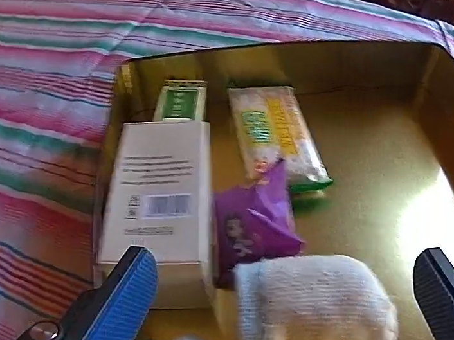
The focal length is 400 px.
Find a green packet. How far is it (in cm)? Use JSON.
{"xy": [181, 101], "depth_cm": 27.1}
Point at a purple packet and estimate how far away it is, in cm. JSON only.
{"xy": [254, 227], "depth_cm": 19.7}
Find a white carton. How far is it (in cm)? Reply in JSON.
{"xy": [158, 201], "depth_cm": 18.3}
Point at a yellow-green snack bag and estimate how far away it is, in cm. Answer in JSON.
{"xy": [277, 137], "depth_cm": 26.7}
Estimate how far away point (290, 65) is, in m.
0.32
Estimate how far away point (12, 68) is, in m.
0.34
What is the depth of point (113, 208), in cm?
17.7
